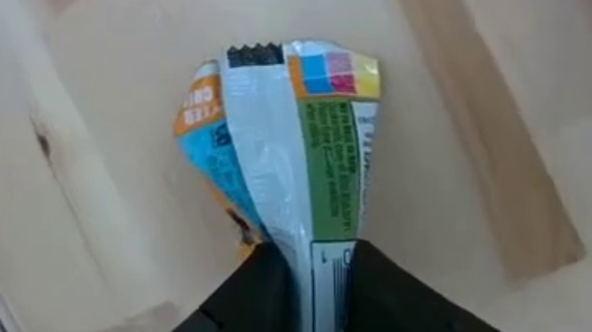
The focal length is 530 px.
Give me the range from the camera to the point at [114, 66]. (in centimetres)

The image puts the point at [114, 66] at a depth of 11.9 centimetres.

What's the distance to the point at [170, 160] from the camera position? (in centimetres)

Relative to the camera, the point at [170, 160] sits at a depth of 11.9 centimetres.

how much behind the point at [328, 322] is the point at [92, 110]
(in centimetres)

Seen from the camera, the point at [92, 110] lies further off than the point at [328, 322] by about 2.8 centimetres.

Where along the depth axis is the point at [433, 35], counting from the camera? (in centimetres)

From the lens, the point at [433, 35] is about 10.4 centimetres away.

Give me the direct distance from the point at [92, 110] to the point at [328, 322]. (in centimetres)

The straight-line distance between the point at [92, 110] and the point at [328, 322] is 7.2 centimetres.

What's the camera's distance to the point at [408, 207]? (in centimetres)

Looking through the camera, the point at [408, 207] is about 11.0 centimetres away.

